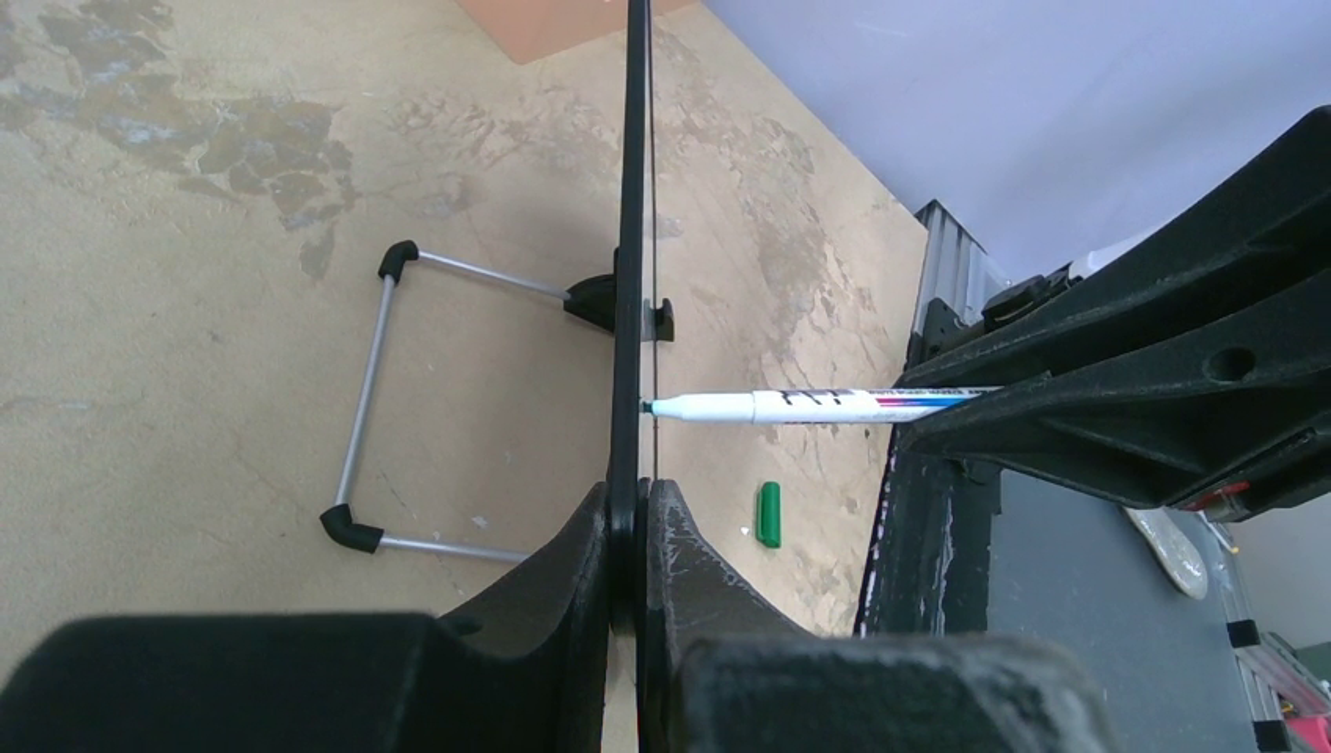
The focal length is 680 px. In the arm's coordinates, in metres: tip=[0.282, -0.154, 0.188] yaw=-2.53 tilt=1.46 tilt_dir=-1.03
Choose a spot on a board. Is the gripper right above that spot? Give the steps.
Board: at (816, 314)
Where the gripper would land: (417, 656)
Error right in the image ≈ 0.268 m
Error up in the image ≈ 0.307 m
Image right, in the arm's axes = (cos(yaw), sin(yaw)) = (cos(-2.53), sin(-2.53)) = (-0.819, -0.574)
Image up, in the arm's axes = (-sin(yaw), cos(yaw)) = (0.574, -0.819)
Move = error right × image right + error up × image up = 0.268 × (-0.819, -0.574) + 0.307 × (0.574, -0.819) = (-0.043, -0.405) m
Target = tip + move = (0.282, -0.154) + (-0.043, -0.405) = (0.239, -0.559) m
Distance to move = √((-0.043)² + (-0.405)²) = 0.407 m
Lined up (within 0.02 m)? 0.407 ≥ 0.02, so no
